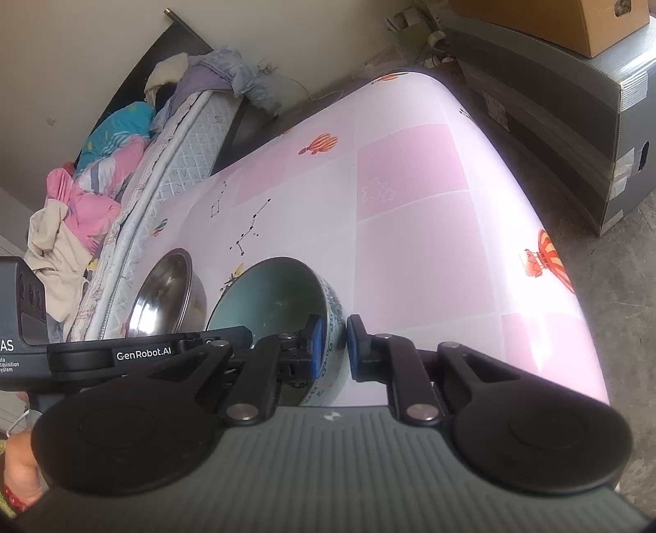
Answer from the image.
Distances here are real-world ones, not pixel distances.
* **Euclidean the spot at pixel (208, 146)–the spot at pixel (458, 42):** 1031 millimetres
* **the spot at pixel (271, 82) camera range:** 1532 millimetres
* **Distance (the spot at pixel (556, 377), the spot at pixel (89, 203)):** 1293 millimetres
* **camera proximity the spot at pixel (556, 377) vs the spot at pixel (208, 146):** the spot at pixel (556, 377)
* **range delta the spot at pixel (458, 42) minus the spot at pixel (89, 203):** -278 millimetres
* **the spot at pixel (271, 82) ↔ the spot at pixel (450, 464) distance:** 1829 millimetres
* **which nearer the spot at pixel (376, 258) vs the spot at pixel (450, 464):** the spot at pixel (450, 464)
